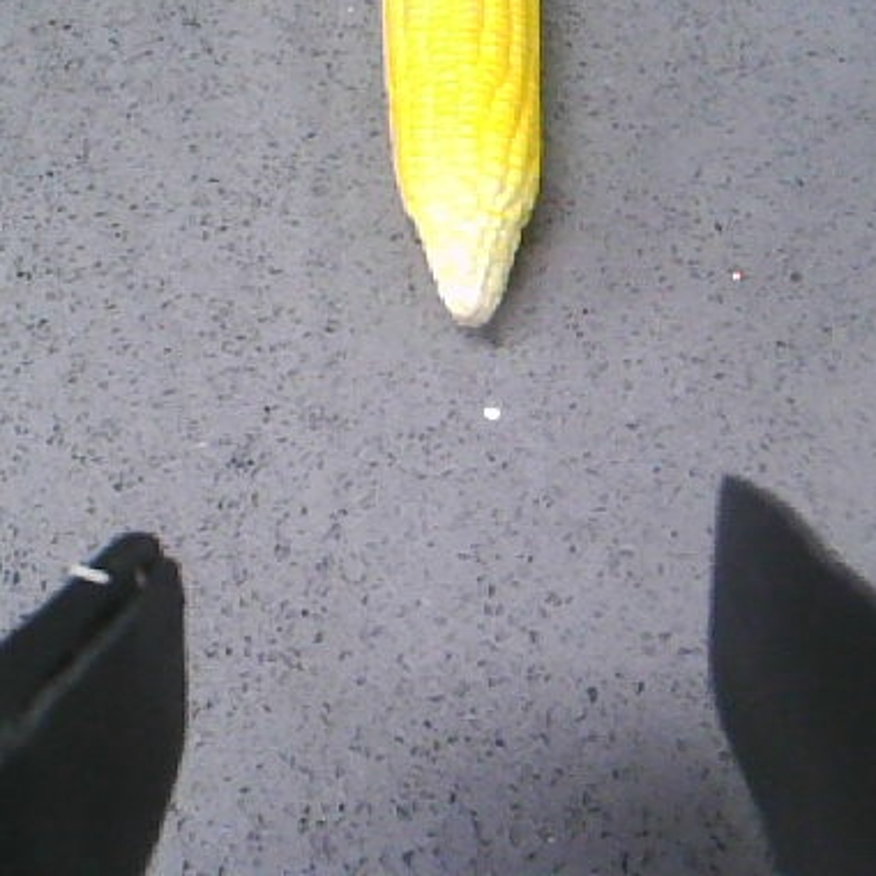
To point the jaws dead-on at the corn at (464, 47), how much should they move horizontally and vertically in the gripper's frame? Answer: right: 0.004 metres / up: 0.024 metres
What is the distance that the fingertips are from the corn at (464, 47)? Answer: approximately 0.231 metres
